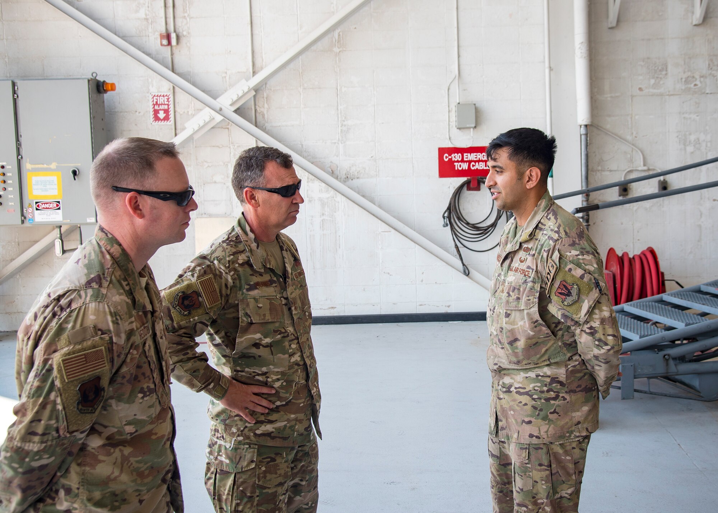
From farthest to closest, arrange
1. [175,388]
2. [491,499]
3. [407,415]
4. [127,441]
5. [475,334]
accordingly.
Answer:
[475,334], [175,388], [407,415], [491,499], [127,441]

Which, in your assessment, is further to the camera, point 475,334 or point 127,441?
point 475,334

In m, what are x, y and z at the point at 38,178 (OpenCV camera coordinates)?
(-3.54, -0.86, 5.86)

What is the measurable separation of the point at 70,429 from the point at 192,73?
235 inches

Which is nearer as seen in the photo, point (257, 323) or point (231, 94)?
point (257, 323)

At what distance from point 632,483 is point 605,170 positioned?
14.4 ft

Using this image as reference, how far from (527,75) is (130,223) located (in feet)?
19.3

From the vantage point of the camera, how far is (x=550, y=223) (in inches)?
73.9

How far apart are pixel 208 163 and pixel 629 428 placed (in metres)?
5.11

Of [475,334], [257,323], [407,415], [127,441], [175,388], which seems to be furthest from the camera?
[475,334]

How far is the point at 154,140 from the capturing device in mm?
1297

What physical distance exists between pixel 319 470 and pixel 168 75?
193 inches

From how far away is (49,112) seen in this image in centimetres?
580

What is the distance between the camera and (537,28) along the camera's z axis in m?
6.11

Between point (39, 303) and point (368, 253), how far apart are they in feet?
17.5

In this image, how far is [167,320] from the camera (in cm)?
171

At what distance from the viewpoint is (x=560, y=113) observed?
612 centimetres

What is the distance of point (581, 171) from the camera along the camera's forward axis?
6148mm

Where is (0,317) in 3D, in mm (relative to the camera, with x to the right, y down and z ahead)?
(-4317, 731, 6375)

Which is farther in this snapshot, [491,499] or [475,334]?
[475,334]

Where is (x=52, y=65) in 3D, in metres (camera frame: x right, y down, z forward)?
(-3.59, -2.24, 6.21)

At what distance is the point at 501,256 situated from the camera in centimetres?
207

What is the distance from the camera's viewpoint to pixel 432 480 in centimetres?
280
